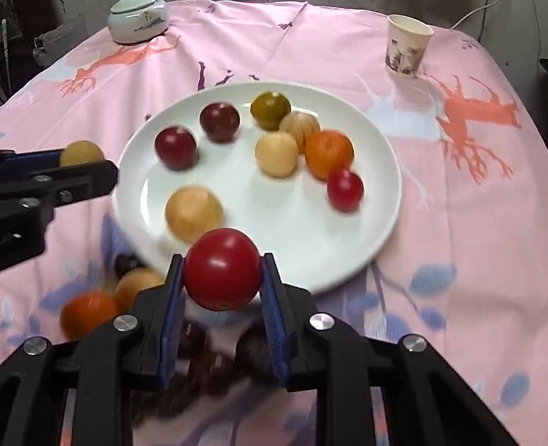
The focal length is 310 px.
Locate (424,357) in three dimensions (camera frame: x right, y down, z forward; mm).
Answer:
(37, 33, 65)

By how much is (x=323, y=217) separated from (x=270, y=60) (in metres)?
0.303

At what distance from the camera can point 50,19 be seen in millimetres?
1081

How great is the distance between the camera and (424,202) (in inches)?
10.72

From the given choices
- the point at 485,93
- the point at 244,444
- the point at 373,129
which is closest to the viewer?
the point at 244,444

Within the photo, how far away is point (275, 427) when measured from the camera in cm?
17.2

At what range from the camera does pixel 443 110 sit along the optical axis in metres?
0.348

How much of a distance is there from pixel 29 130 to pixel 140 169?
0.254 meters

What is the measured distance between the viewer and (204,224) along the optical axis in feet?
0.752

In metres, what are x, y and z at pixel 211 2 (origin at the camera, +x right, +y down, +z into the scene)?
(-0.136, -0.532, 0.610)

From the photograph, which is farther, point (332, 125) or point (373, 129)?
point (332, 125)

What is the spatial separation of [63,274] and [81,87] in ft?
1.172

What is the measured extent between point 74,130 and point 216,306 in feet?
1.206

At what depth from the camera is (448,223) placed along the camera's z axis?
256mm

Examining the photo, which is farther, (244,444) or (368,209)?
(368,209)

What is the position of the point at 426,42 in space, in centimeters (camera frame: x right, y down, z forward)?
(22.9, -24.2, 35.2)

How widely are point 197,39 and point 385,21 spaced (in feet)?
1.317

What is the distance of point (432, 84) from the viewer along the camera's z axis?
0.389 m

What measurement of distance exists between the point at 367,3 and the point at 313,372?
1202 mm

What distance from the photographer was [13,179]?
117 millimetres

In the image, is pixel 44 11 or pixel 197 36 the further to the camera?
pixel 44 11

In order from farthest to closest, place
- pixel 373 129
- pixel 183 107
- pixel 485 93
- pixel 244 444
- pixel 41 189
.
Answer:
pixel 485 93 > pixel 183 107 > pixel 373 129 > pixel 244 444 > pixel 41 189

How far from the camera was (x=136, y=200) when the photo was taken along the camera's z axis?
0.257 metres
